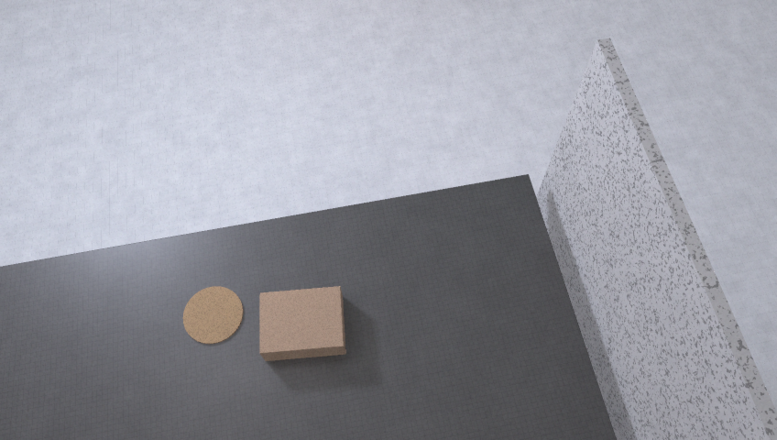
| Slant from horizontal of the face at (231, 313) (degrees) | 0 |
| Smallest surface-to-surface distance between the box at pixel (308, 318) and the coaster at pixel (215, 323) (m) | 0.039 |
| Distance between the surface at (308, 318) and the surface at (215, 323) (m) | 0.175 |
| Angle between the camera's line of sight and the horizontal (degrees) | 63 |
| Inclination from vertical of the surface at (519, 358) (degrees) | 90 |
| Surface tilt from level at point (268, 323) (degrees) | 0 |
